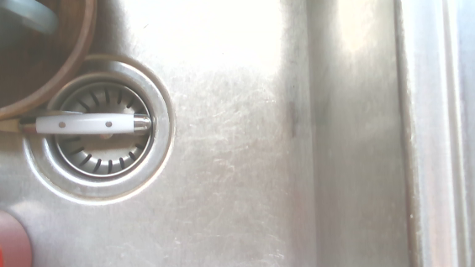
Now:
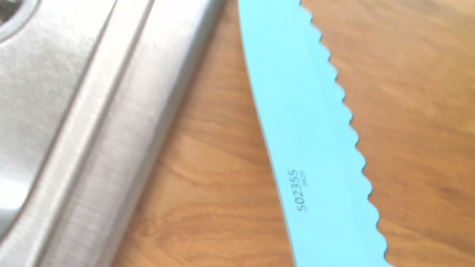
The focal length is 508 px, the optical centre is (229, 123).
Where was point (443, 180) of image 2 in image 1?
out of view
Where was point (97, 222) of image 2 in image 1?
out of view
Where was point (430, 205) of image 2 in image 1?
out of view
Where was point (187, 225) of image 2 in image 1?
out of view
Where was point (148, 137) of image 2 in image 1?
out of view
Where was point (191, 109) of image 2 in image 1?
out of view
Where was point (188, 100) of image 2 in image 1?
out of view
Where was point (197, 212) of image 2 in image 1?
out of view
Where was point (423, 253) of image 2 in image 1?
out of view
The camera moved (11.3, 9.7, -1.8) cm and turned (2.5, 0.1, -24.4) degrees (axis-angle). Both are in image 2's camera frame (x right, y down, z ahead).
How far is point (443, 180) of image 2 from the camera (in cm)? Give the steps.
In image 1: out of view, so can't triangulate
Depth: about 22.1 cm
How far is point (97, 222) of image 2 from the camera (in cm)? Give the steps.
In image 1: out of view, so can't triangulate
Depth: about 20.2 cm
